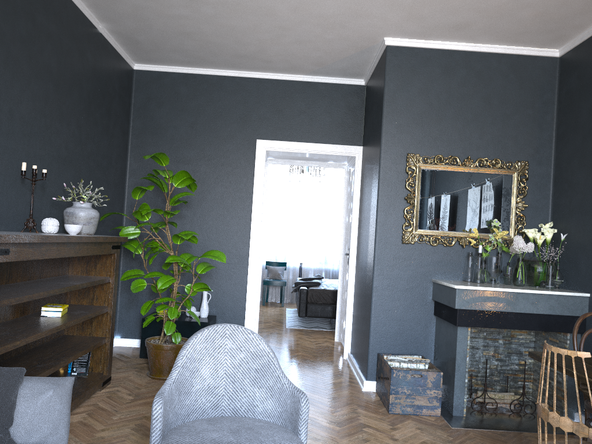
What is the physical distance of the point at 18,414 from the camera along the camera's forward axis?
6.37 feet

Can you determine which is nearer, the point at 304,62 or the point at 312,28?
the point at 312,28

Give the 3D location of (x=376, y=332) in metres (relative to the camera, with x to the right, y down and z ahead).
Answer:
(0.68, 0.87, 4.35)

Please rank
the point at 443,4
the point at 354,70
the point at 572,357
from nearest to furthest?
the point at 572,357 → the point at 443,4 → the point at 354,70

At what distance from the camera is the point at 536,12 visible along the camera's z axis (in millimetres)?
3746

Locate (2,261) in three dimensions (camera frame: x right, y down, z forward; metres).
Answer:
(-1.37, 0.15, 2.40)

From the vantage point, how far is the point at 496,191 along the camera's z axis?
4.37m

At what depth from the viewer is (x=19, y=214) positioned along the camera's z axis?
3.34 m

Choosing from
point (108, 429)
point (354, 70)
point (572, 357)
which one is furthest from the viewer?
point (354, 70)

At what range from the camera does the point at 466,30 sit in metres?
4.13

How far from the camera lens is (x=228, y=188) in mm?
5486

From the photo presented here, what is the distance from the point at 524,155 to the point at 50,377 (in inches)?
156

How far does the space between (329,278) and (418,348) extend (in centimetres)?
569

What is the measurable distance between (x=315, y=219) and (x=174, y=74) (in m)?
5.05

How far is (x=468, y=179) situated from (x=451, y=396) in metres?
1.78

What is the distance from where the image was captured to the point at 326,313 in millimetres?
7206

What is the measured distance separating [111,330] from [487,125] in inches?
139

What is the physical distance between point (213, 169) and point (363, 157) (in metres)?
1.60

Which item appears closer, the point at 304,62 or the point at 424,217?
the point at 424,217

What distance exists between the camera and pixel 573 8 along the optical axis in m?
3.66

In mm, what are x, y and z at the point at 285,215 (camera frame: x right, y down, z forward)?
(-209, -290, 10033)

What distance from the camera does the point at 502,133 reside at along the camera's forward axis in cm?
440
